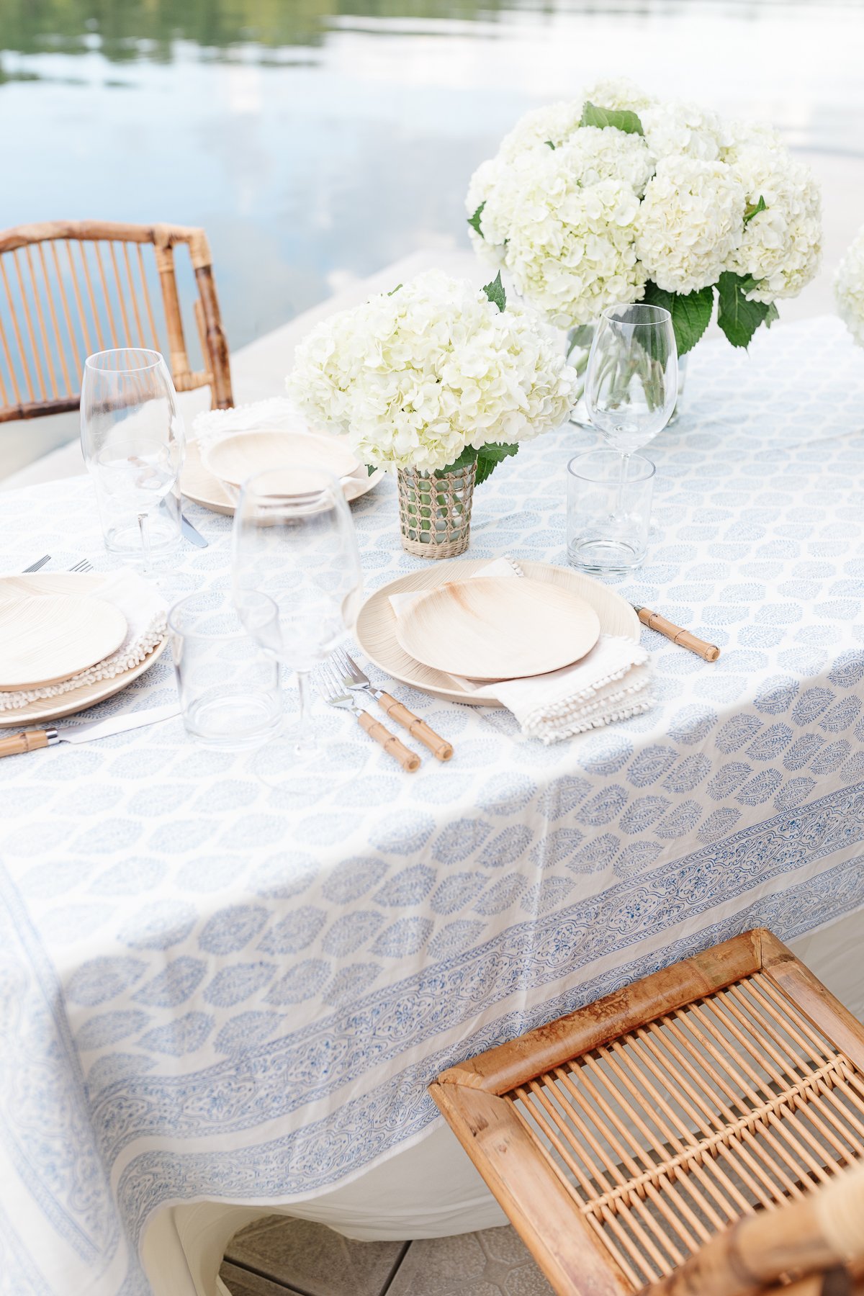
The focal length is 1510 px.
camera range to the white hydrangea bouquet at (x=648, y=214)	1.5 meters.
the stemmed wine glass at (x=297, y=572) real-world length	0.2 meters.
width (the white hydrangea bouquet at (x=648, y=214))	0.4 meters.
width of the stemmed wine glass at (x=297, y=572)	0.1 meters.
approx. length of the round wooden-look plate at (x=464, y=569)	0.2 meters.
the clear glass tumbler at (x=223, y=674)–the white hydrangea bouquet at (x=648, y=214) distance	0.7 meters.
